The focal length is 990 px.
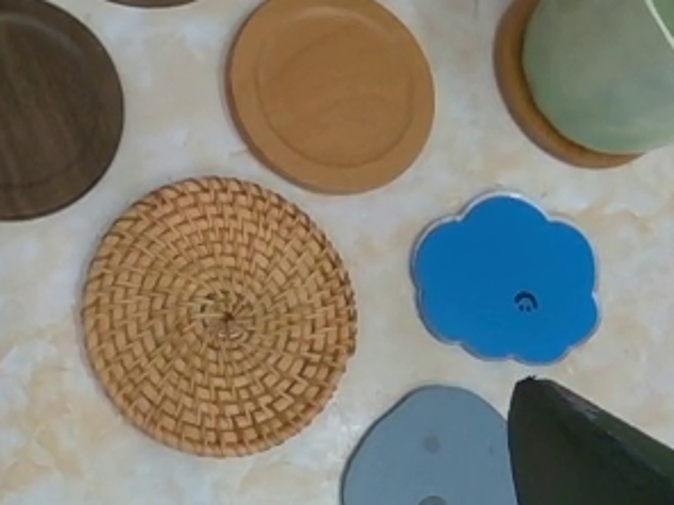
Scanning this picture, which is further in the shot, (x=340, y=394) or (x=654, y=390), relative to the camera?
(x=654, y=390)

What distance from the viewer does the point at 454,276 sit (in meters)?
0.42

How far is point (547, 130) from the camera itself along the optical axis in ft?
1.45

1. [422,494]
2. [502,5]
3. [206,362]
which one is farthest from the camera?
[502,5]

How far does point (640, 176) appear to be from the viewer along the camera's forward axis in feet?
1.52

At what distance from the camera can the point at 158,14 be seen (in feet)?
1.30

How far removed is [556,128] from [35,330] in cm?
23.6

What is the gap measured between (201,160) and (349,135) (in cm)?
6.3

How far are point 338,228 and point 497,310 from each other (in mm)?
76

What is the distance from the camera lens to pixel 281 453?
37.7 centimetres

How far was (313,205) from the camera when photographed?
404 millimetres

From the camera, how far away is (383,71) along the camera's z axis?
1.378ft

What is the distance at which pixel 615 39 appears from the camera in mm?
379

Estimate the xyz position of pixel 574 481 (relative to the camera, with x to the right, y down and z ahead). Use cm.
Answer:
(2.9, 2.8, 12.4)

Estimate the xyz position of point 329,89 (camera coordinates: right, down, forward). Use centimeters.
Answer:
(-0.4, -6.7, 40.9)

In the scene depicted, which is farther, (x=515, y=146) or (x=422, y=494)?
(x=515, y=146)

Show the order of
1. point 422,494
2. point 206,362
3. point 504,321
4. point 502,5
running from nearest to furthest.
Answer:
point 206,362, point 422,494, point 504,321, point 502,5

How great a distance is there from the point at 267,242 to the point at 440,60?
0.392 ft

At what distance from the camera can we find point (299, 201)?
402 mm

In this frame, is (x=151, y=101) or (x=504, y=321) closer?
(x=151, y=101)

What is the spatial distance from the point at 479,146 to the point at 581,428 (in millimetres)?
322

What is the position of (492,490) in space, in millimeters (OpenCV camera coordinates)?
(62, 96, 405)

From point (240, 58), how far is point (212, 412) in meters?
0.14
